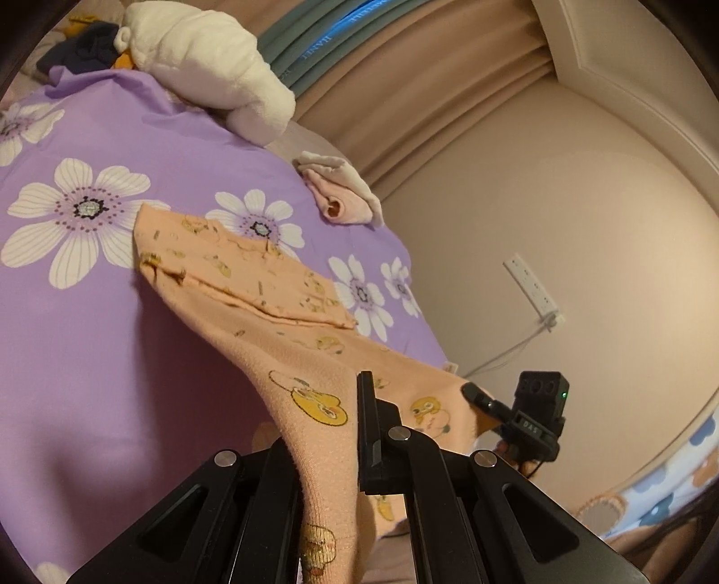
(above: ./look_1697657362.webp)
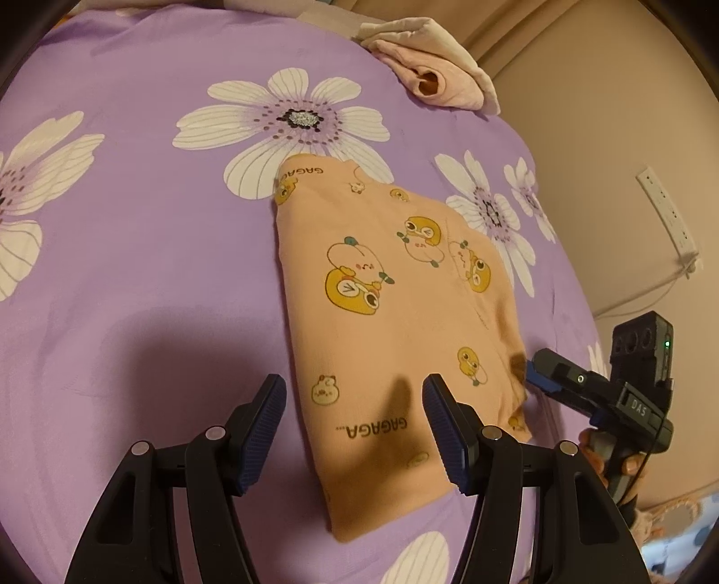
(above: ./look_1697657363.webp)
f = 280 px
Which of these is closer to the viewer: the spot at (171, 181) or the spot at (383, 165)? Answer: spot at (171, 181)
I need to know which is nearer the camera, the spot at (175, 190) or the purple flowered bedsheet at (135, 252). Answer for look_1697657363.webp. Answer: purple flowered bedsheet at (135, 252)
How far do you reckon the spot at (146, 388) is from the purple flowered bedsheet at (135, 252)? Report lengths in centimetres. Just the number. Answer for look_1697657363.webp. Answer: 7.5
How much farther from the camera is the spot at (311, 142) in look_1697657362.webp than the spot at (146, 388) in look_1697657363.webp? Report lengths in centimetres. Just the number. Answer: 94.1
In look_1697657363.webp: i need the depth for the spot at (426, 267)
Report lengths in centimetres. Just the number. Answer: 19.1
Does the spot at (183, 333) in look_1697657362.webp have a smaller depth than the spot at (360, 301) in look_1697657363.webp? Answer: nope
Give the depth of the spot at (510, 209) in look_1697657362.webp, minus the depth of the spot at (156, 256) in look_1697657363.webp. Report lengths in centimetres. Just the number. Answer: 110.4
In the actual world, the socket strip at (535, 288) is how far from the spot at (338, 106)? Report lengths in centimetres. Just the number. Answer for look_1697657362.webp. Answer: 132.1
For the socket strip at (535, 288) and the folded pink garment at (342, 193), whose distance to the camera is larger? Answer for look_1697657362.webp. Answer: socket strip
